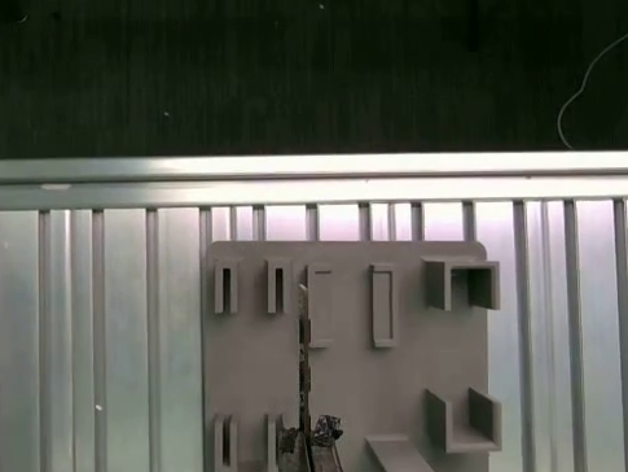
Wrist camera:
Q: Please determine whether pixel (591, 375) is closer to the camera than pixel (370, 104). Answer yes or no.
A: yes
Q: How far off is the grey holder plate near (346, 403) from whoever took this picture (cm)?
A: 37.4 centimeters
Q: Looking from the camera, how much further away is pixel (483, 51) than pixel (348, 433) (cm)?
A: 87.2 centimeters
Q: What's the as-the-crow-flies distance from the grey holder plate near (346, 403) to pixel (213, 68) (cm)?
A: 97.4 centimeters
